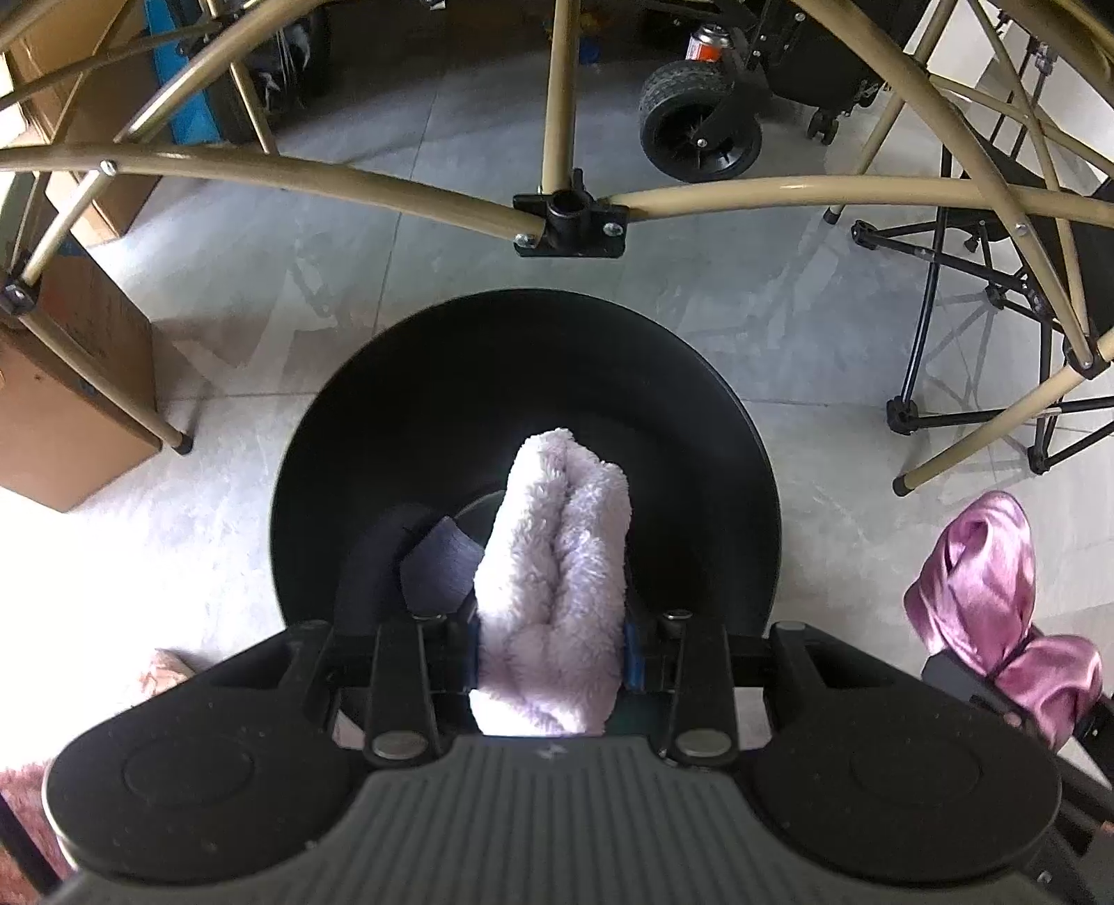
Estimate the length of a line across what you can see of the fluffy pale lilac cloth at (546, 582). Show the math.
True span ≈ 3.6 cm
Edges: (474, 578), (625, 587)
Apparent span = √((625 - 474)² + (587 - 578)²) = 151 px
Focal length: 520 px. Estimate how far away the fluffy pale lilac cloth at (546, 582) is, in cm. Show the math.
Distance = focal length · true span / apparent span = 520 · 3.6 / 151 = 12.4 cm
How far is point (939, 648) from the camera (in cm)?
13.6
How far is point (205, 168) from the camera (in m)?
0.15
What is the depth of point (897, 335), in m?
0.59
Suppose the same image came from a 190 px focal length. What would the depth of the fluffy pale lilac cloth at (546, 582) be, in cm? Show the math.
Distance = focal length · true span / apparent span = 190 · 3.6 / 151 = 4.5 cm
